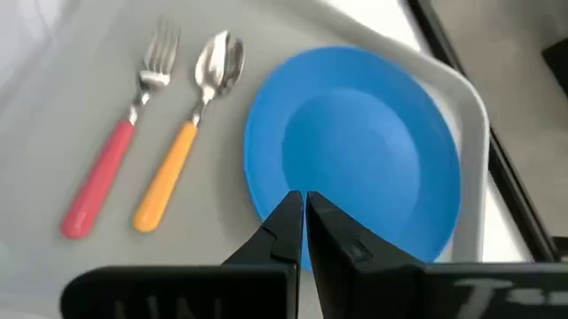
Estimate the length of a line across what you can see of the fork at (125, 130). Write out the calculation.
Actual size ≈ 20.3 cm
Edges: (74, 239), (176, 25)
Size in the image = sqrt((176 - 74)^2 + (239 - 25)^2) = 237 px
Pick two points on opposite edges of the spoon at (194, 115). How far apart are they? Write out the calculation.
Actual size ≈ 19.1 cm
Edges: (137, 230), (234, 37)
Size in the image = sqrt((234 - 137)^2 + (230 - 37)^2) = 216 px
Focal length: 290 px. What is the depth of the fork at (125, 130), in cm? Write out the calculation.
Distance = focal length * actual size / size in the image = 290 * 20.3 / 237 = 24.8 cm
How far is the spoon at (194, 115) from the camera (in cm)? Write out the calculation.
Distance = focal length * actual size / size in the image = 290 * 19.1 / 216 = 25.6 cm
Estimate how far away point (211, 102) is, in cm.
26.6
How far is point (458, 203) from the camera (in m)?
0.305
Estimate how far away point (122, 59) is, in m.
0.249
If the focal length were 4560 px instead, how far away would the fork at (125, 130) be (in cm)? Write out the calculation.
Distance = focal length * actual size / size in the image = 4560 * 20.3 / 237 = 390.6 cm
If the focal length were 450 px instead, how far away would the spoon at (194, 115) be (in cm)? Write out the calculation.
Distance = focal length * actual size / size in the image = 450 * 19.1 / 216 = 39.8 cm
